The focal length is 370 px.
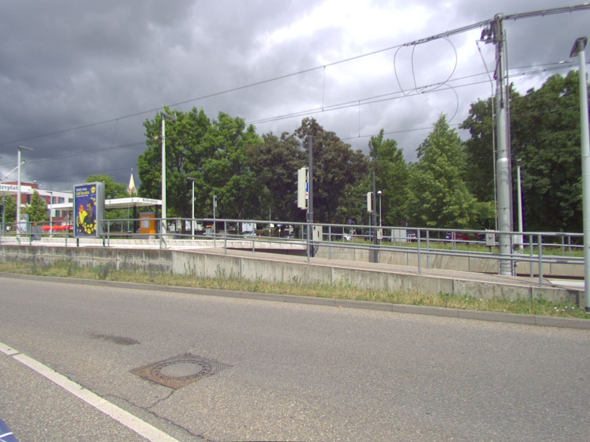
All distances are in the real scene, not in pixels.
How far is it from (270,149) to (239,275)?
1850 centimetres

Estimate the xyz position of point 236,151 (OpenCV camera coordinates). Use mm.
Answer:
(-5482, -6346, 33991)

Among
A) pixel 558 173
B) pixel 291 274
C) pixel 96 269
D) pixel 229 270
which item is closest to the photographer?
pixel 291 274

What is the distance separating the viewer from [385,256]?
1718cm

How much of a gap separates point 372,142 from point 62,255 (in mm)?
27539

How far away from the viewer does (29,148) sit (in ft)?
48.8

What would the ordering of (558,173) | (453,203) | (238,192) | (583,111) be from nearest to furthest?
(583,111), (453,203), (558,173), (238,192)

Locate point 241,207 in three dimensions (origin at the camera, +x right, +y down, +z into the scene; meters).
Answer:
(-4.93, -1.22, 33.34)

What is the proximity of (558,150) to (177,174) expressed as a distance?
28.5 meters

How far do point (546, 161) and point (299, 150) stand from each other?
16139 millimetres

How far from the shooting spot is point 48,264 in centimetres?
1100

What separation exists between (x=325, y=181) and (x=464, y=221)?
399 inches

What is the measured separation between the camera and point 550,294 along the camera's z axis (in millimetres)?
6386

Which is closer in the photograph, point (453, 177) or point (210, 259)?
point (210, 259)

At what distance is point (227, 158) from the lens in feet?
107

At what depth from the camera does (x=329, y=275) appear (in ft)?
26.5

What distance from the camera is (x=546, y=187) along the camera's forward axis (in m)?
25.1

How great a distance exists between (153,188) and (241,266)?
28.4m

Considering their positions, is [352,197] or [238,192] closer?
[238,192]

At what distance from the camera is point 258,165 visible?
2855 cm

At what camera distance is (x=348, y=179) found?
2791 cm

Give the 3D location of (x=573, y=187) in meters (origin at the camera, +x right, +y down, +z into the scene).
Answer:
(17.54, -2.06, 24.71)

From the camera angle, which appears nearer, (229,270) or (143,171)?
(229,270)
